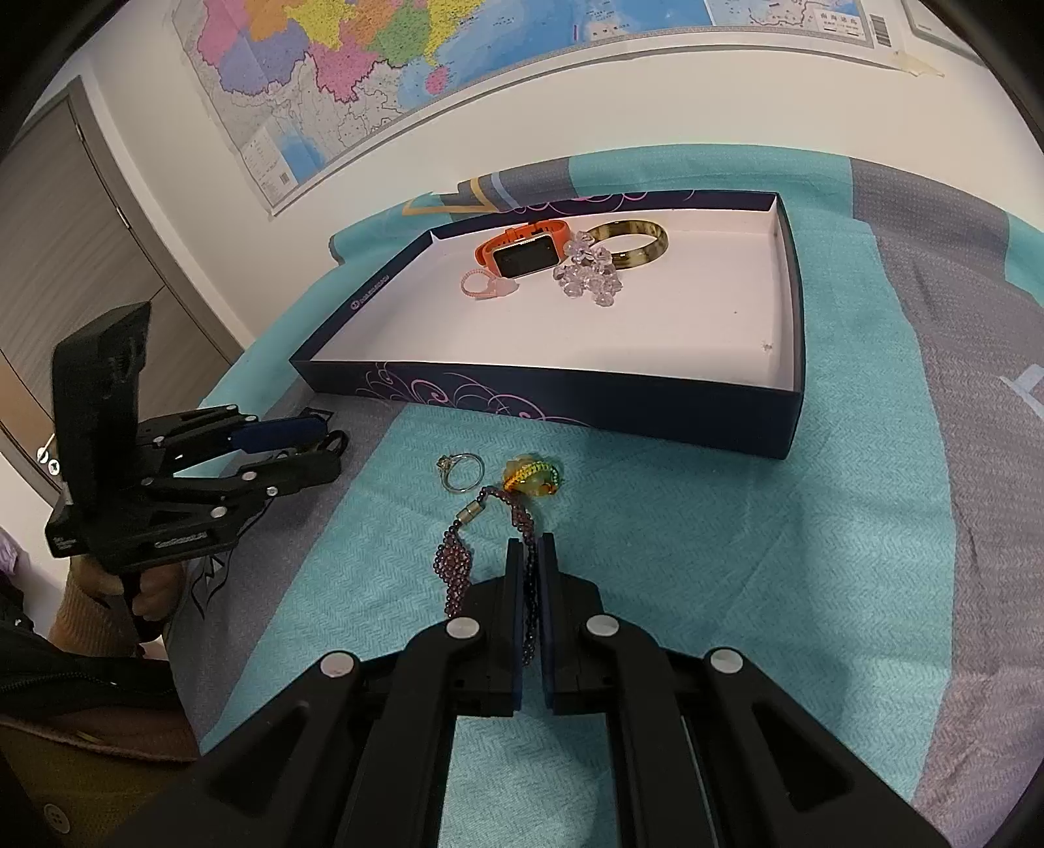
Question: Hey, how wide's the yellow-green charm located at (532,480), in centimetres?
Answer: 1.5 cm

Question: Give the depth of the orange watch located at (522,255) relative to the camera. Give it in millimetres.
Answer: 242 mm

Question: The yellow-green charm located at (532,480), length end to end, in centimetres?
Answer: 2.1 cm

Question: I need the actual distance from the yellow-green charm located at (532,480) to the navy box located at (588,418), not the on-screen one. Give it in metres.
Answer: 0.032 m

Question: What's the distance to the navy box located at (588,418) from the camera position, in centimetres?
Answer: 14.9 cm

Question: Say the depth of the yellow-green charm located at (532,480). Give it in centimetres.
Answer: 13.9 cm

